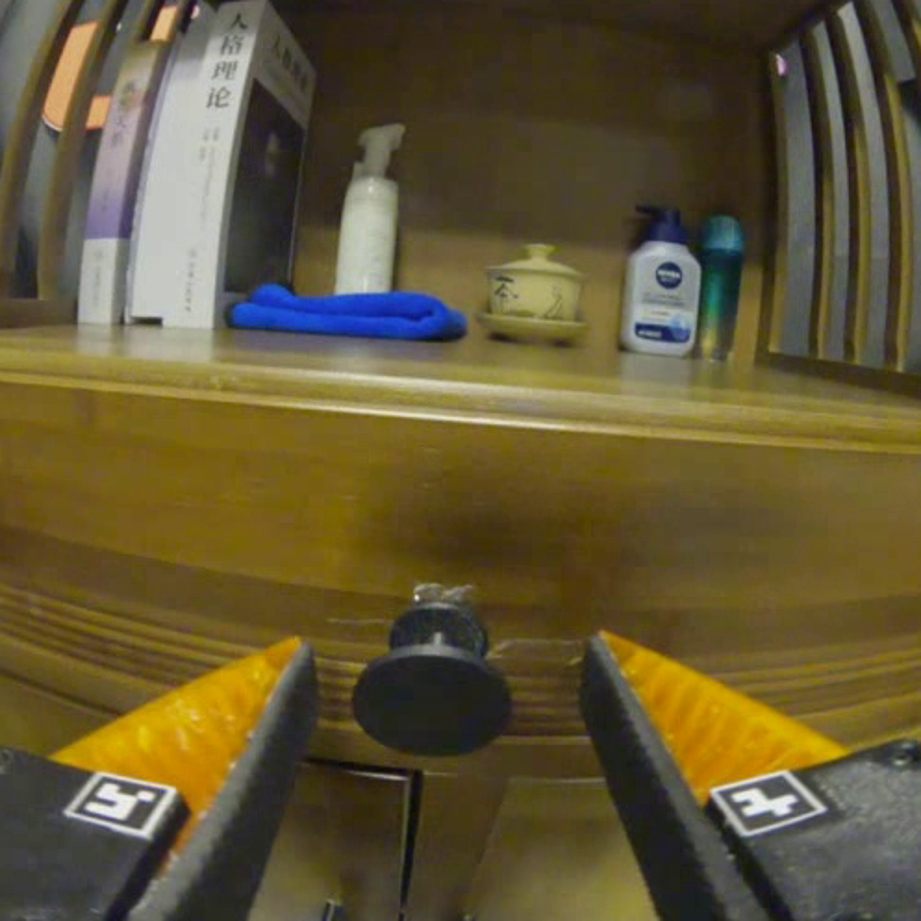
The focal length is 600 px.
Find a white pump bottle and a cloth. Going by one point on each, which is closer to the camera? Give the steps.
White pump bottle: pixel (373, 197), depth ≈ 42.8 cm
Cloth: pixel (356, 314), depth ≈ 34.5 cm
Compare the depths: 34.5 < 42.8
Answer: cloth
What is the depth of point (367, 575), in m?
0.151
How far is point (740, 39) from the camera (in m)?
0.402
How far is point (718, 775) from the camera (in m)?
0.073
